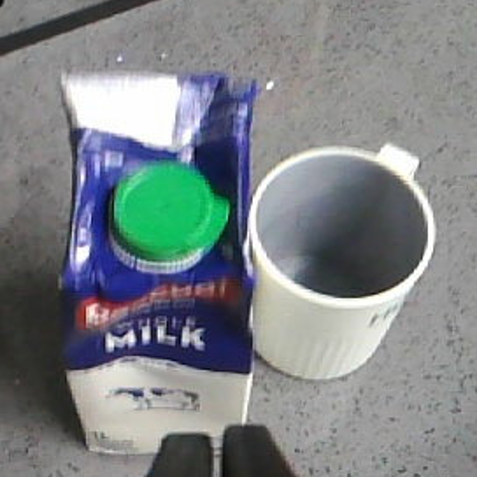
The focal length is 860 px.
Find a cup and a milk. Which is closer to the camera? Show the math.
Cup: at (339, 256), depth ≈ 46.1 cm
Milk: at (155, 304), depth ≈ 28.6 cm
Compare the depths: 28.6 < 46.1
Closer: milk
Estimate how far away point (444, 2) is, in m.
0.58
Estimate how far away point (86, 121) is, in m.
0.28
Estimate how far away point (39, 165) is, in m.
0.51
